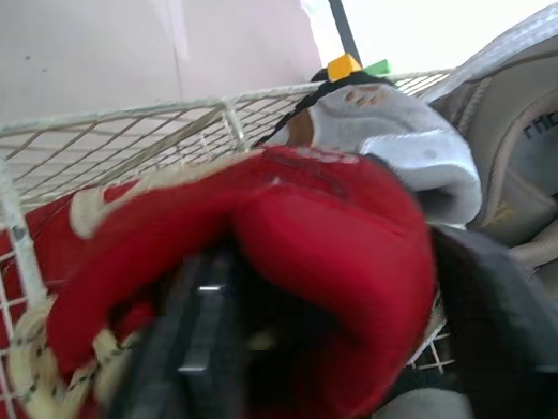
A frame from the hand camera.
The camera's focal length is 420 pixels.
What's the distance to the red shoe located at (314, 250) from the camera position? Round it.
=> 0.07 meters
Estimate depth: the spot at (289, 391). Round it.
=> 0.10 meters
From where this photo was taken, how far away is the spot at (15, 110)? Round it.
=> 0.24 meters
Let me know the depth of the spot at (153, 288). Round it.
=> 0.09 meters
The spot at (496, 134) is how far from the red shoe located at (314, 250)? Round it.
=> 0.13 meters
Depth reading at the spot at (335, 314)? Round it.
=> 0.08 meters
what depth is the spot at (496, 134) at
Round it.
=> 0.16 meters
